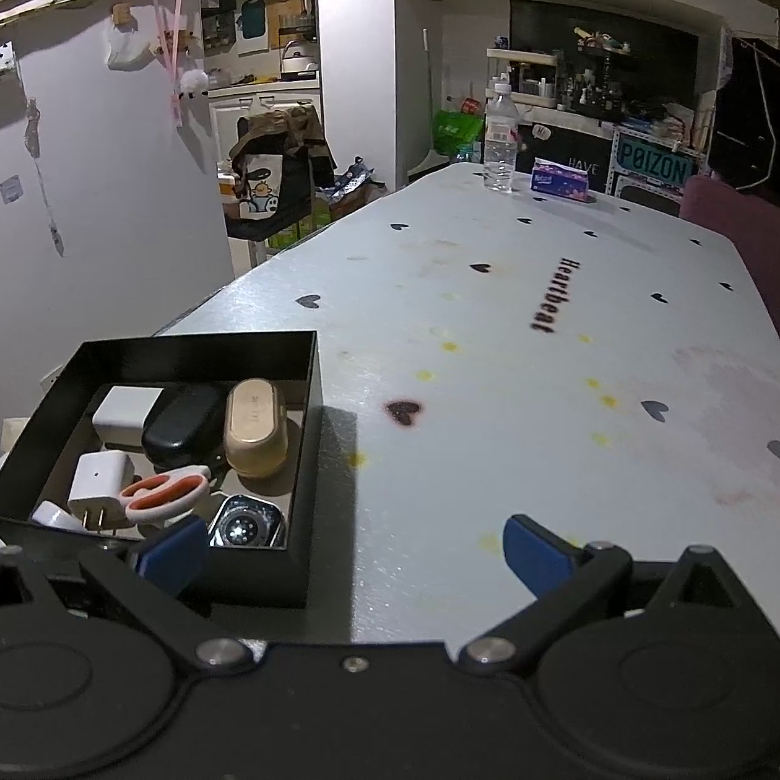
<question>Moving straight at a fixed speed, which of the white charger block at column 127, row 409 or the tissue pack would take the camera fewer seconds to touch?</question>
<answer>the white charger block</answer>
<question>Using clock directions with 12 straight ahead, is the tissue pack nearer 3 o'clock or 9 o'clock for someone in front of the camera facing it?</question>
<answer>9 o'clock</answer>
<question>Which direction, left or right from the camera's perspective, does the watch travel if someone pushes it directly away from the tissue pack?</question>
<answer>left</answer>
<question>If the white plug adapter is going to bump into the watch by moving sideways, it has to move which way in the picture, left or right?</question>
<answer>right</answer>
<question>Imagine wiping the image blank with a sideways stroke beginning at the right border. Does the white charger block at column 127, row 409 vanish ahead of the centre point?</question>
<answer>no</answer>
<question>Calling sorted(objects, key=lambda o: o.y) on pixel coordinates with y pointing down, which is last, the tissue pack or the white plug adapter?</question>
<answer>the white plug adapter</answer>
